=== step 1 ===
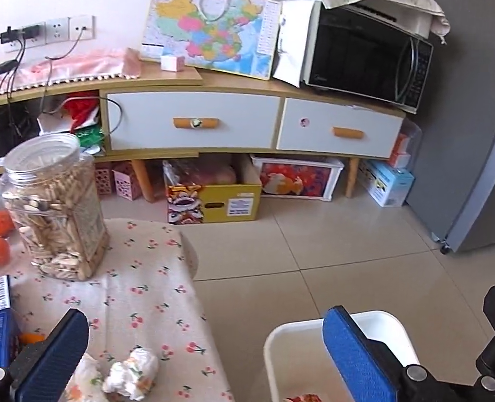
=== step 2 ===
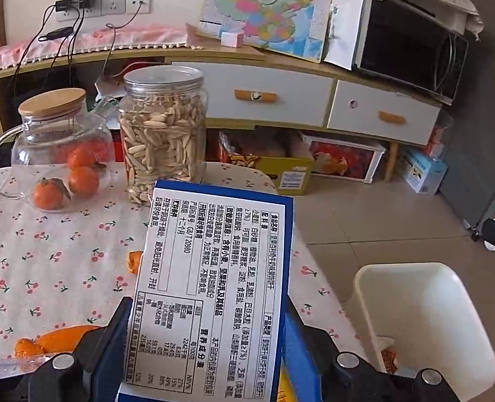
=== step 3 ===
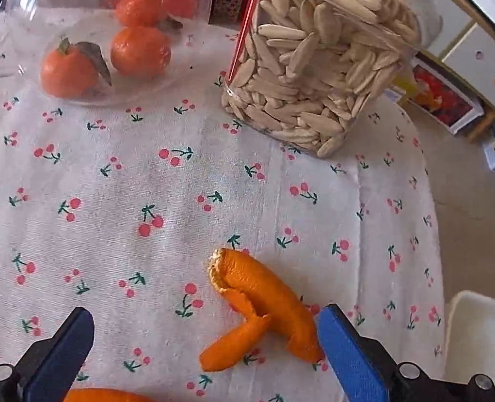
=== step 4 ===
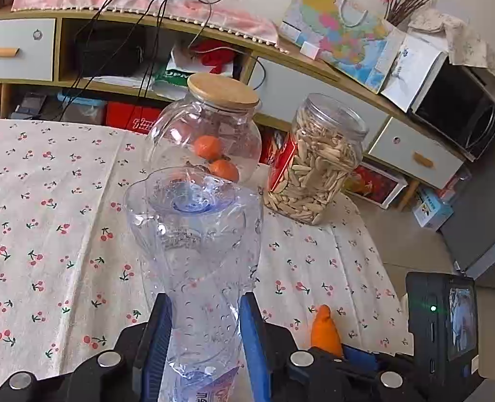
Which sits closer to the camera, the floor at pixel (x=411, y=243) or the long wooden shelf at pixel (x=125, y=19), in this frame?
the long wooden shelf

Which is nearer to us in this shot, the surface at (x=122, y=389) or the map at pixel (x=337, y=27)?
the surface at (x=122, y=389)

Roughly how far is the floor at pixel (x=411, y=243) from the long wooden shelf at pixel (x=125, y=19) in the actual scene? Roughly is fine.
129 cm

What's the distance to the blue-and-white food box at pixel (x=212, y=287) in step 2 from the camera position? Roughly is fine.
10 cm

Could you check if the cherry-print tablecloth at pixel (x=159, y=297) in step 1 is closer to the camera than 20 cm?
nope

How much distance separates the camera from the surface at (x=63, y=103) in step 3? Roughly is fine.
16 cm

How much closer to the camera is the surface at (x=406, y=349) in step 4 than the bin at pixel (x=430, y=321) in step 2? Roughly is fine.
11 cm

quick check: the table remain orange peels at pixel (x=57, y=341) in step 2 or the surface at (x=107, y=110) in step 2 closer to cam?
the table remain orange peels at pixel (x=57, y=341) in step 2

